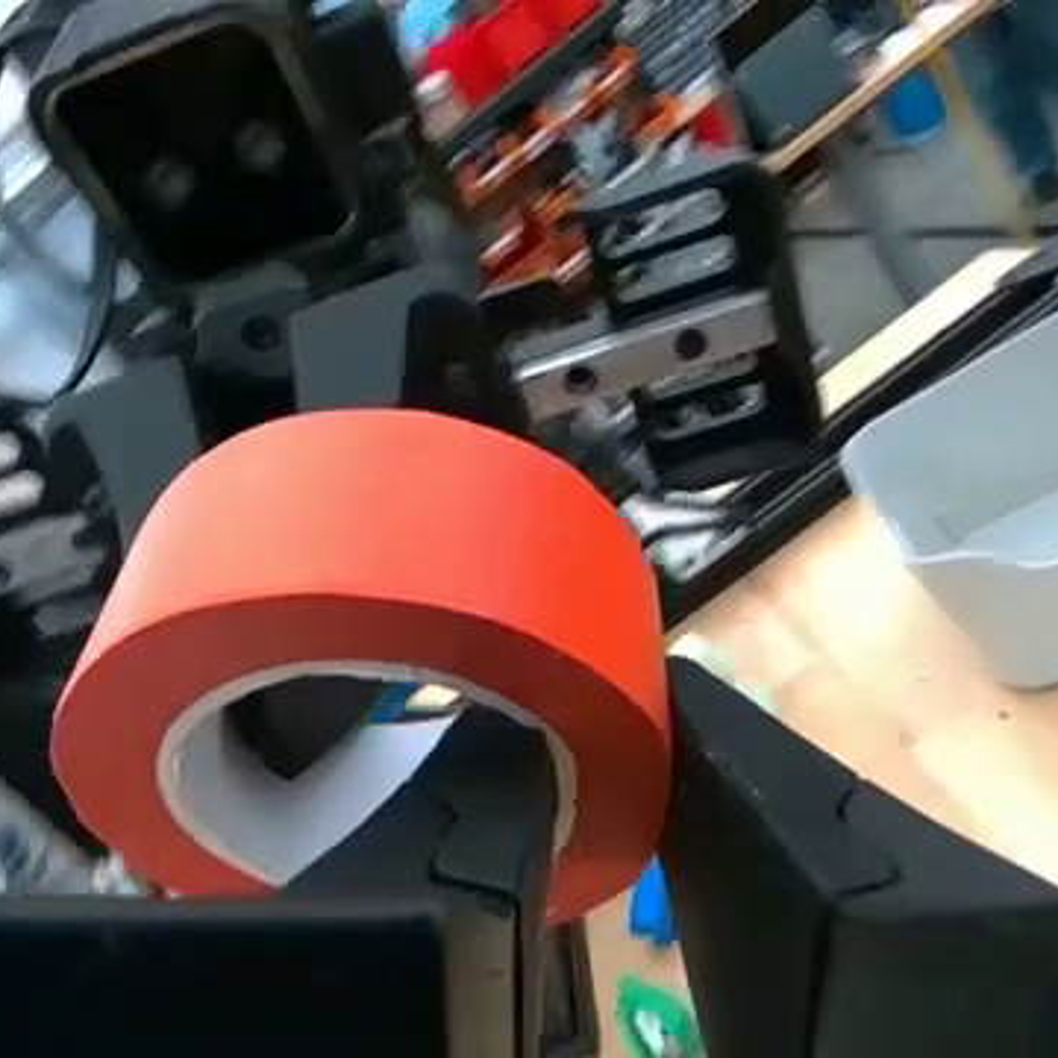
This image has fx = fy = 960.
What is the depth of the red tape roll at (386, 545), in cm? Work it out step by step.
Physical size ≈ 5.2 cm
Opposite edges: (93, 636), (662, 680)
Size in pixels = √((662 − 93)² + (680 − 636)²) = 571 px
Distance = focal length × physical size ÷ size in pixels = 960 × 5.2 ÷ 571 = 8.7 cm
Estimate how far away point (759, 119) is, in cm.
202.5
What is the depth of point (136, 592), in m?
0.086
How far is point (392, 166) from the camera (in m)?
0.189
